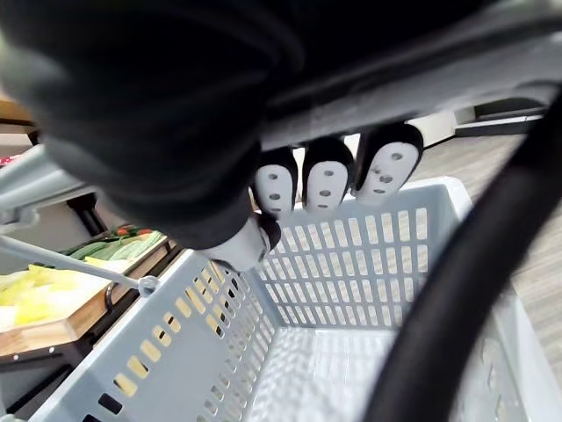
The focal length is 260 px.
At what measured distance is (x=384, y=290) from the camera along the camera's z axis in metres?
0.307

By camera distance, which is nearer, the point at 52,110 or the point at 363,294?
the point at 52,110

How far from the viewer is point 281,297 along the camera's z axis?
0.355 m

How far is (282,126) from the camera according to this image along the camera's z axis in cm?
6.7

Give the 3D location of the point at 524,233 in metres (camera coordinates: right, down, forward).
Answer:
(0.044, 0.002, 0.046)

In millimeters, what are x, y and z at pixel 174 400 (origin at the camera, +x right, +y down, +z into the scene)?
(-89, 159, 234)

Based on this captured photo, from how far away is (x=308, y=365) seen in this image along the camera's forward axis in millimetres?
321

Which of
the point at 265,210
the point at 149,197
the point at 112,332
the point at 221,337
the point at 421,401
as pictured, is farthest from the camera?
the point at 221,337

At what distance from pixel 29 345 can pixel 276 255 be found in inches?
27.46

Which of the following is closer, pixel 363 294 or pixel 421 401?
pixel 421 401

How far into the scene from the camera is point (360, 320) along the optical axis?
1.087ft

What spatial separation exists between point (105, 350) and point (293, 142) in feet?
0.707

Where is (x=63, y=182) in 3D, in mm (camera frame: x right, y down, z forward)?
(-90, -16, 112)

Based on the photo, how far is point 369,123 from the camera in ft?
0.202

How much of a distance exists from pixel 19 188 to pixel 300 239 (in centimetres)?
24.4

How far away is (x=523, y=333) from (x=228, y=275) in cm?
27.0

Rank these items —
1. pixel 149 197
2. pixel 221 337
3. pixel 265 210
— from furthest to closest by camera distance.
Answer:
pixel 221 337
pixel 265 210
pixel 149 197

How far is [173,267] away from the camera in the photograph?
0.269 meters

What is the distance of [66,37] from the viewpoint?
1.44 inches

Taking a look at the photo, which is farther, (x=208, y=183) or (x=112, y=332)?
(x=112, y=332)

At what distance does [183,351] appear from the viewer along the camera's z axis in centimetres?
24.9

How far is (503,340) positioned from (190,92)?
0.508 ft

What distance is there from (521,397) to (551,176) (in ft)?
0.300
